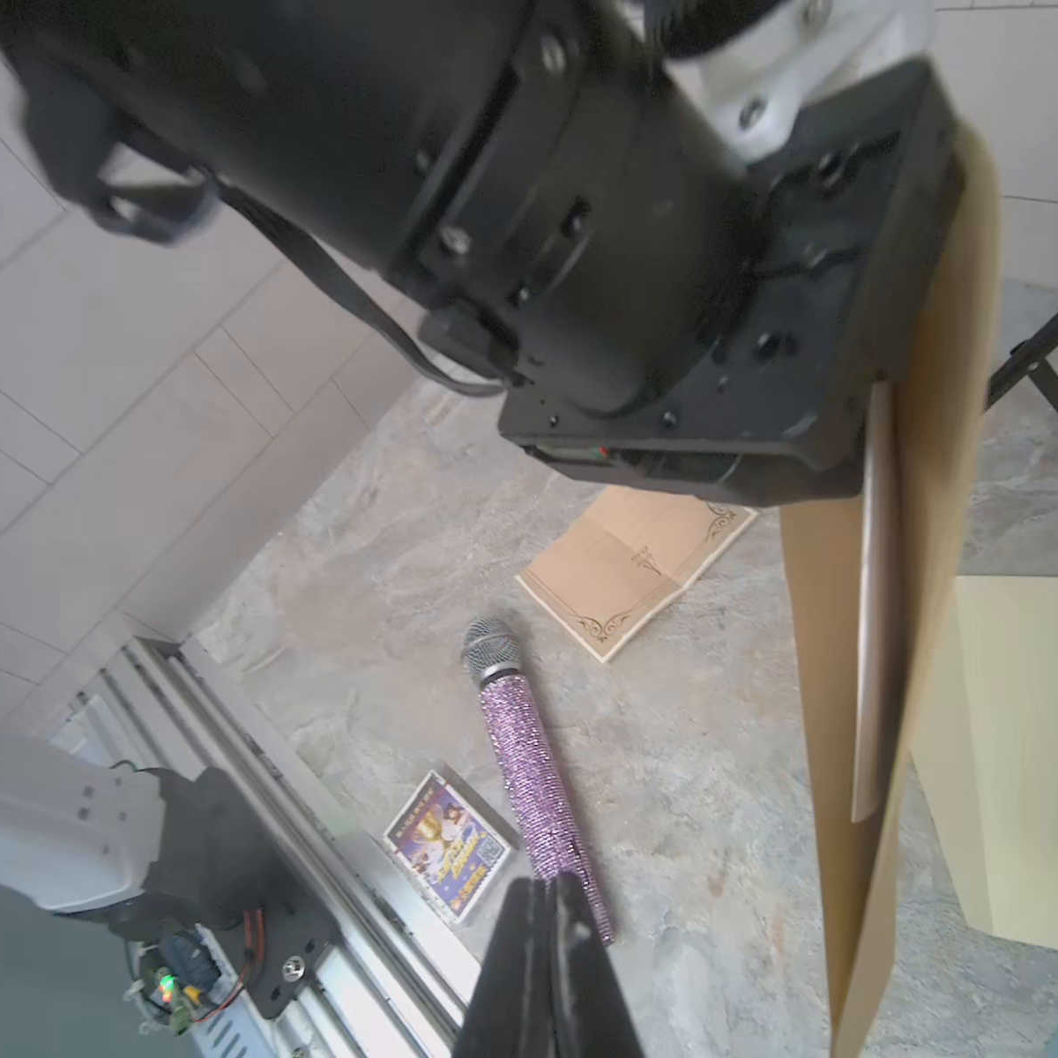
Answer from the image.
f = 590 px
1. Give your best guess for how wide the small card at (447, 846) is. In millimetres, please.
Just about 85 millimetres.
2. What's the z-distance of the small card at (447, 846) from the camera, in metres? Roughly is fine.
Looks like 0.44 metres.
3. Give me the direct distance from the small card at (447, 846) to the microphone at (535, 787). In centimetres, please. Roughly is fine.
Just about 8 centimetres.
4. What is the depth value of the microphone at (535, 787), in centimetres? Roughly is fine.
Depth: 42 centimetres.
